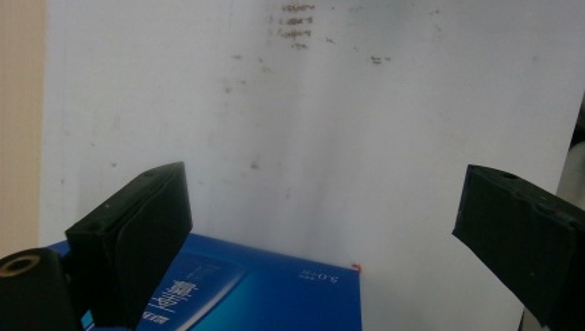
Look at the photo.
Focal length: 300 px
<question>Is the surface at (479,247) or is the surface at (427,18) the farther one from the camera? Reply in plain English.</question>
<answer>I think the surface at (427,18).</answer>
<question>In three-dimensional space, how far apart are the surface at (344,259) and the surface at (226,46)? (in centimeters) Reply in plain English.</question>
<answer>I'd say 22.8 cm.</answer>
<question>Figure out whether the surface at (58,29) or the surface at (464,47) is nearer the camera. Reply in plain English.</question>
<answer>The surface at (464,47) is closer.</answer>
